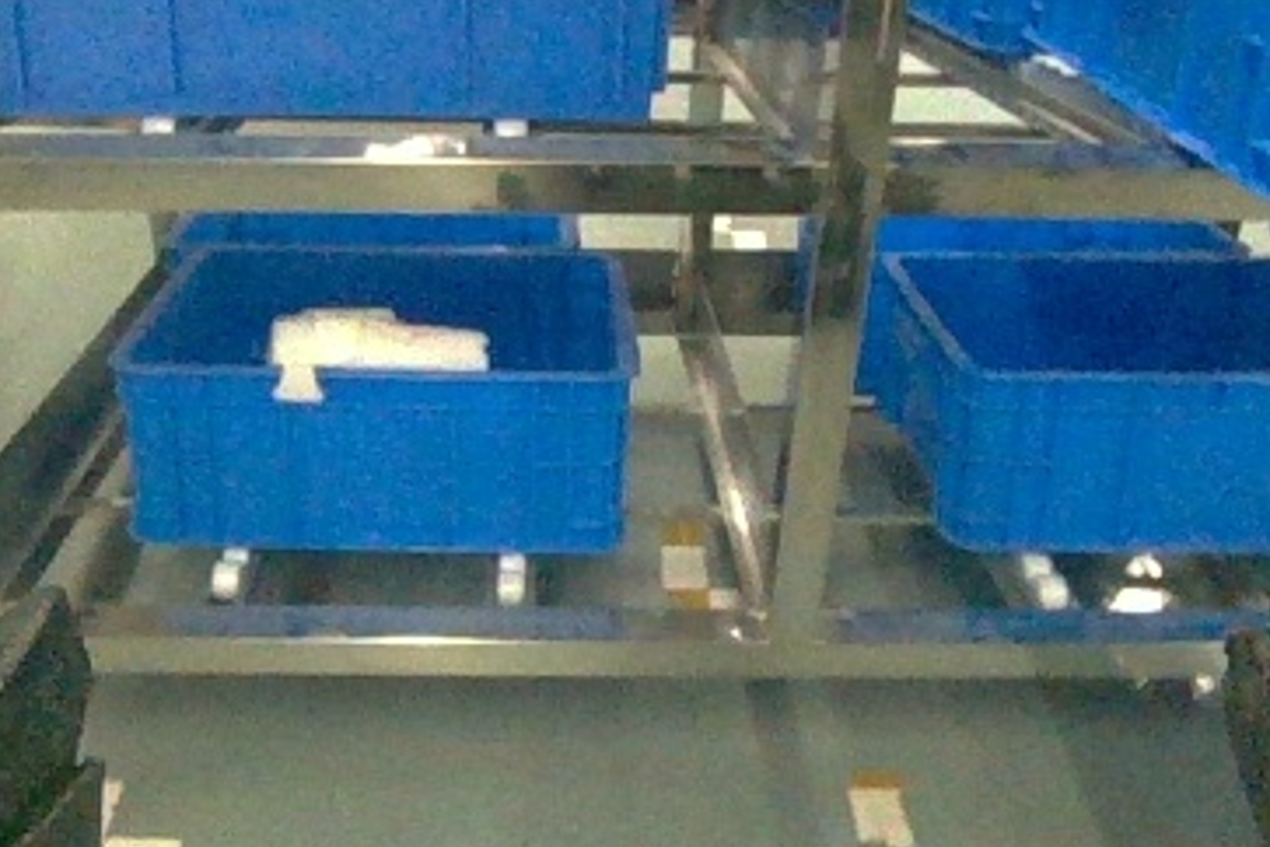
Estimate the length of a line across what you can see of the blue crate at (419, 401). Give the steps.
True size ≈ 40.1 cm
Opposite edges: (123, 398), (627, 404)
Apparent size = √((627 − 123)² + (404 − 398)²) = 504 px
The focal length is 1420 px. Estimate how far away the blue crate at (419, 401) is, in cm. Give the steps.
Distance from the camera = focal length × true size ÷ apparent size = 1420 × 40.1 ÷ 504 = 113.0 cm
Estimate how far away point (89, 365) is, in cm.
147.8
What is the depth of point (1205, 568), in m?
1.266
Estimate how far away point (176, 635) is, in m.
1.102
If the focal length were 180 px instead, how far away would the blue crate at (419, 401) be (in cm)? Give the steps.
Distance from the camera = focal length × true size ÷ apparent size = 180 × 40.1 ÷ 504 = 14.3 cm
